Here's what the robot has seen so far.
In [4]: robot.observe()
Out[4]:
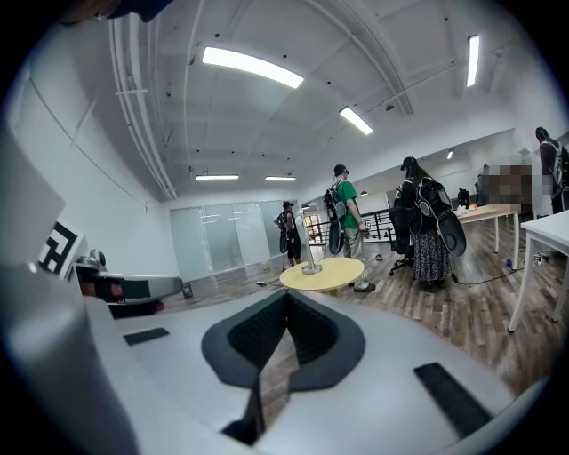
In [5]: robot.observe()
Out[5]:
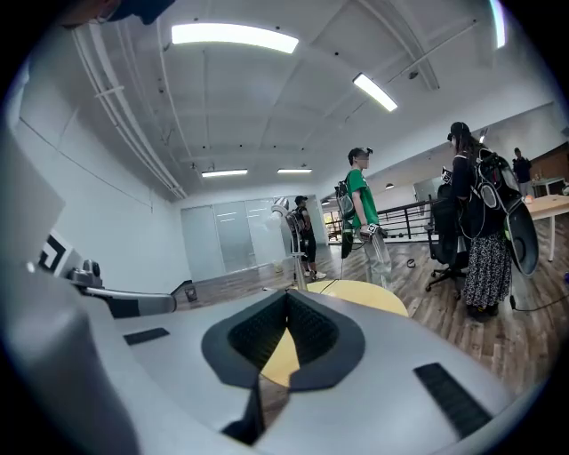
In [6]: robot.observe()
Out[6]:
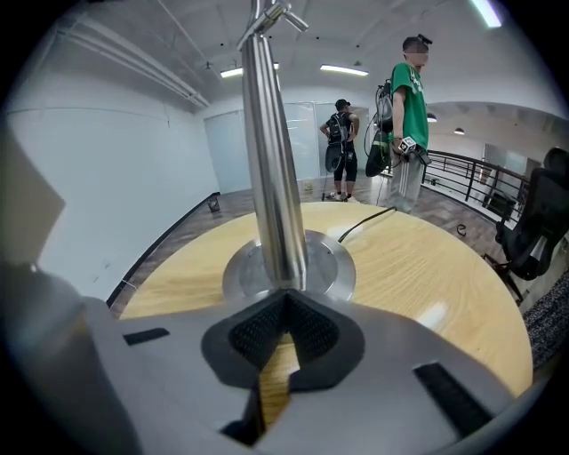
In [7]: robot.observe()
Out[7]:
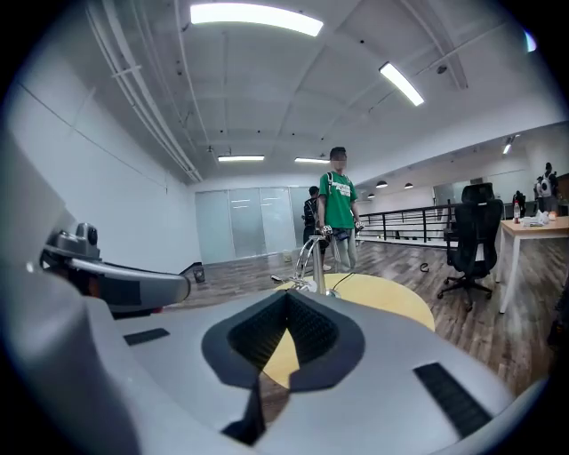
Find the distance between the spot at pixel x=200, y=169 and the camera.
approx. 4.02 meters
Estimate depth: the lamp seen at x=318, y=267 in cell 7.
approx. 0.42 meters
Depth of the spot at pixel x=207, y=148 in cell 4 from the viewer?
approx. 3.38 meters
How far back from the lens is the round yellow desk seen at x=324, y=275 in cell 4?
approx. 0.81 meters
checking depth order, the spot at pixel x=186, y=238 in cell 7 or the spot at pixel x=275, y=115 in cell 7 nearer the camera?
the spot at pixel x=275, y=115 in cell 7
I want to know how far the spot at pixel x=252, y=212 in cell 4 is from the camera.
approx. 5.28 meters
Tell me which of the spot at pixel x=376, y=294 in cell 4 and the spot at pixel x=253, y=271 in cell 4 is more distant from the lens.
the spot at pixel x=253, y=271 in cell 4
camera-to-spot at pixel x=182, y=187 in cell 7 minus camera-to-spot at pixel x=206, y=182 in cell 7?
approx. -0.59 meters
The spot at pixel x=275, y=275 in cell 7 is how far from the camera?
approx. 2.51 meters
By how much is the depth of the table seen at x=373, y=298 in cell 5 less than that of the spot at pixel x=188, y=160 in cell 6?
2.35 meters
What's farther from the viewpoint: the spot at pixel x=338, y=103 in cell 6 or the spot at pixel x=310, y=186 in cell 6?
the spot at pixel x=310, y=186 in cell 6
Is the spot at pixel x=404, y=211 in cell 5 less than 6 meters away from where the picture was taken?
yes
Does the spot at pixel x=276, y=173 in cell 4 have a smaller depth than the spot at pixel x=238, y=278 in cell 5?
no
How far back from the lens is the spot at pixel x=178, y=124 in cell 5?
approx. 1.52 meters
